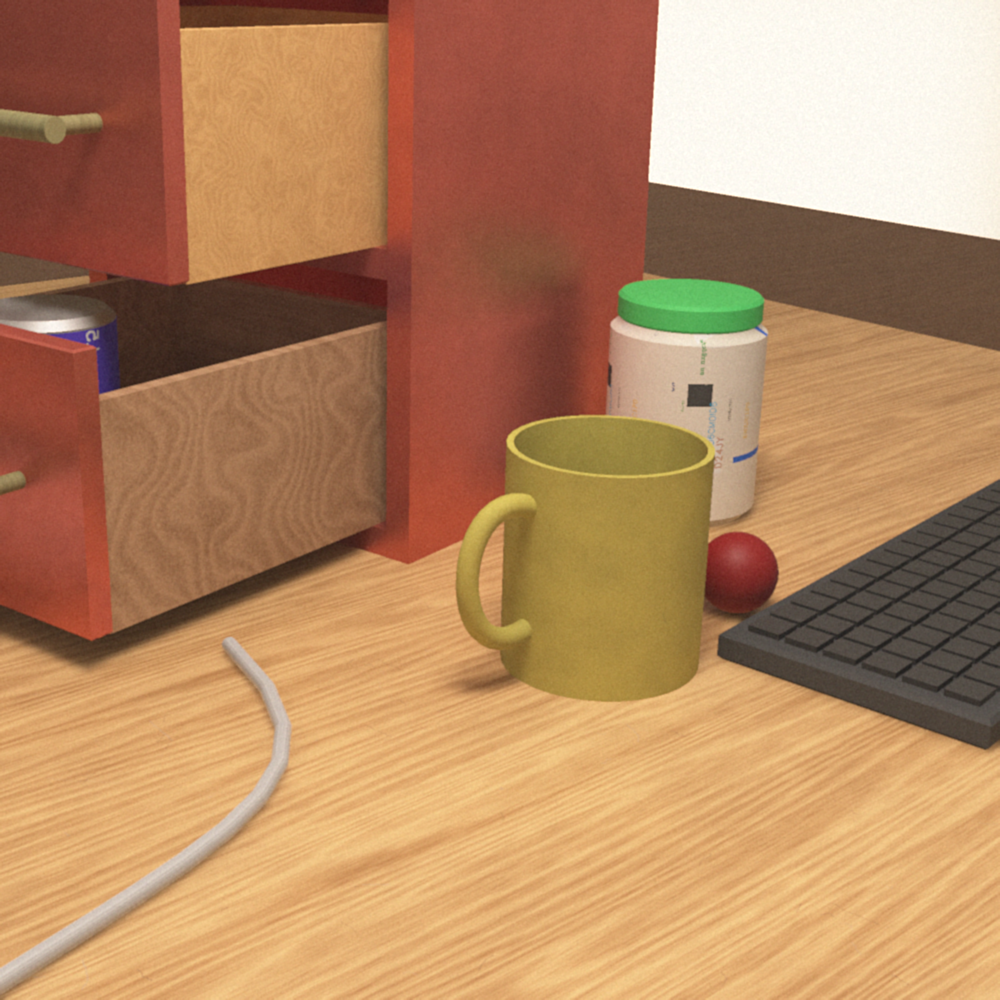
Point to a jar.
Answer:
(695, 372)

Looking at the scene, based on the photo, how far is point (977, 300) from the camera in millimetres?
4475

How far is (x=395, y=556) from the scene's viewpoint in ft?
2.681

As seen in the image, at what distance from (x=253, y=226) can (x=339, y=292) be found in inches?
14.18

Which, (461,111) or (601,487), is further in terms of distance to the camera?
(461,111)

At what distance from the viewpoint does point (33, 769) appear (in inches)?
23.71

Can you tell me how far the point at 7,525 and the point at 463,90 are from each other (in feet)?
0.984

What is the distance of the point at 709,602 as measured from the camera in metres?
0.777

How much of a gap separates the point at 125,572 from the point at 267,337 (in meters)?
0.237

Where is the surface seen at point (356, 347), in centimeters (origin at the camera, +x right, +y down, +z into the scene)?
(-7.2, -7.6, 77.9)

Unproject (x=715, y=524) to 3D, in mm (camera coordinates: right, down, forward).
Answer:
(121, 14, 879)

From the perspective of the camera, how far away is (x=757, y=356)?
85.6 cm

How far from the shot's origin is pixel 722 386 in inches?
33.32

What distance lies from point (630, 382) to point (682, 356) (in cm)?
3.5

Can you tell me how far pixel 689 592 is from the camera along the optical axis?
2.204ft

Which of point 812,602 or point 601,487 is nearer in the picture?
point 601,487

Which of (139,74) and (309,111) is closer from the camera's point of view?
(139,74)

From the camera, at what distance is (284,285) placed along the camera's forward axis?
3.335ft
